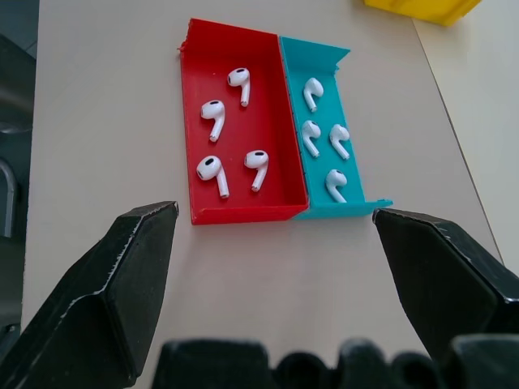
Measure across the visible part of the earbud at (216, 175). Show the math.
Physical span ~ 2.5 cm
Opposite edges: (201, 160), (227, 186)
Apparent span = sqrt((227 - 201)**2 + (186 - 160)**2) = 37 px
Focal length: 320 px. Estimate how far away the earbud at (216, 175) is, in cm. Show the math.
Depth = focal length * physical span / apparent span = 320 * 2.5 / 37 = 21.6 cm
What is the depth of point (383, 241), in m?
0.100
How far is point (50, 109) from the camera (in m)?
0.210
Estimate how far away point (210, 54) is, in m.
0.265
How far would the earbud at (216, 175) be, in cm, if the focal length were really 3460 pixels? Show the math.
Depth = focal length * physical span / apparent span = 3460 * 2.5 / 37 = 233.8 cm
